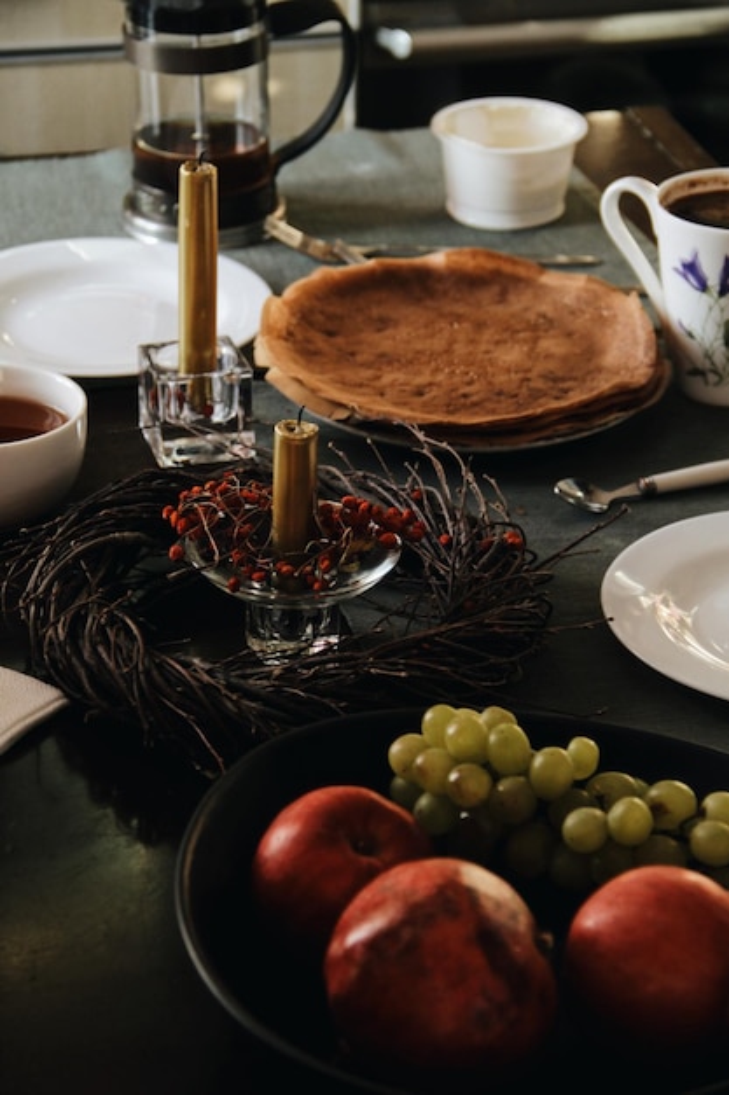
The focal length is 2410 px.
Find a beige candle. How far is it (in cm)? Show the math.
Pixel: (198, 266)
Edges: (198, 161), (198, 371)
Size in pixels = 371 - 161 = 210 px
Physical size ≈ 11.3 cm
Distance = focal length · physical size / size in pixels = 2410 · 11.3 / 210 = 129.7 cm
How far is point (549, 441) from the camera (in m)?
1.347
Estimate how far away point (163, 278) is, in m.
1.560
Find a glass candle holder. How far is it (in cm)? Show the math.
Pixel: (301, 609)
Edges: (245, 611), (394, 565)
Size in pixels = √((394 - 245)² + (611 - 565)²) = 156 px
Physical size ≈ 7.5 cm
Distance = focal length · physical size / size in pixels = 2410 · 7.5 / 156 = 115.9 cm
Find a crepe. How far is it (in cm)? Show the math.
Pixel: (460, 347)
Edges: (257, 336), (659, 357)
Size in pixels = √((659 - 257)² + (357 - 336)²) = 403 px
Physical size ≈ 24.0 cm
Distance = focal length · physical size / size in pixels = 2410 · 24.0 / 403 = 143.5 cm
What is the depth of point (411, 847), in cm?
99.0
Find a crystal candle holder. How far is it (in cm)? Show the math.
Pixel: (196, 406)
Edges: (147, 345), (238, 460)
Size in pixels = √((238 - 147)² + (460 - 345)²) = 147 px
Physical size ≈ 8.1 cm
Distance = focal length · physical size / size in pixels = 2410 · 8.1 / 147 = 132.8 cm
